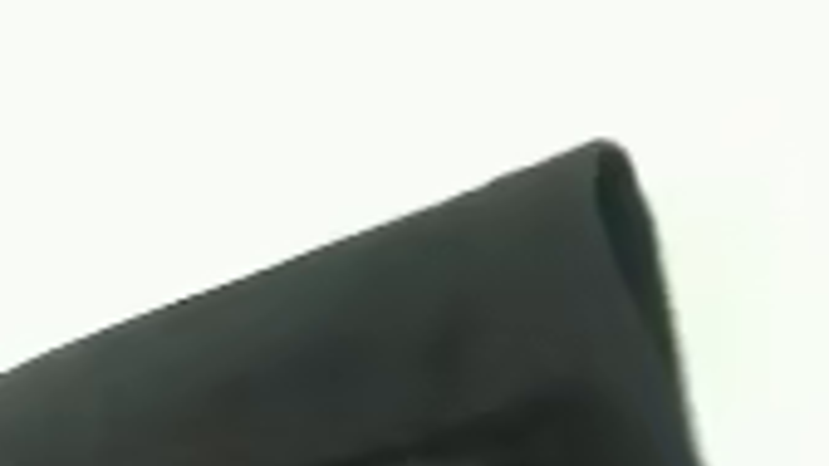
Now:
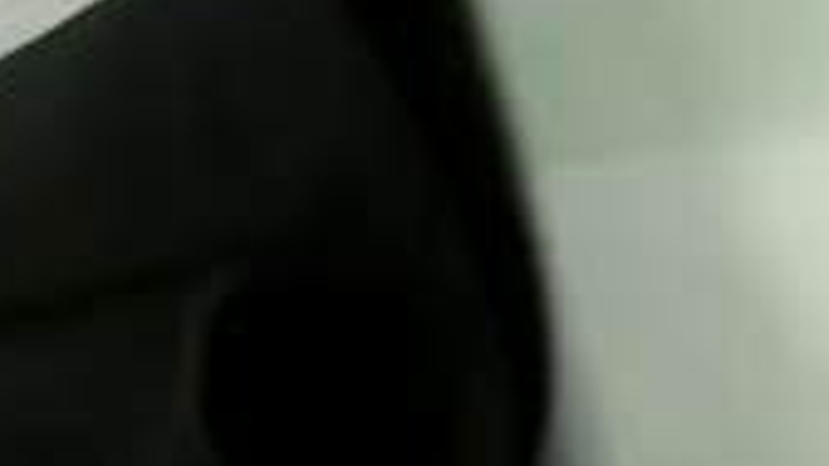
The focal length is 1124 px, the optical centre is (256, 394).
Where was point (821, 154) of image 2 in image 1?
out of view
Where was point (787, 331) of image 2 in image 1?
out of view
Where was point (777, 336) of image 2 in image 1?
out of view
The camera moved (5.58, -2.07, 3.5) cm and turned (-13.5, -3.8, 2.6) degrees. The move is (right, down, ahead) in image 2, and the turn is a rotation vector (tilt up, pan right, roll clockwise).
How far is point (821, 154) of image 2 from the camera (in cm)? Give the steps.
In image 1: out of view, so can't triangulate
Estimated depth ≈ 12.1 cm
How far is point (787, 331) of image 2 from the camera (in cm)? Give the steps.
In image 1: out of view, so can't triangulate
Estimated depth ≈ 13.1 cm
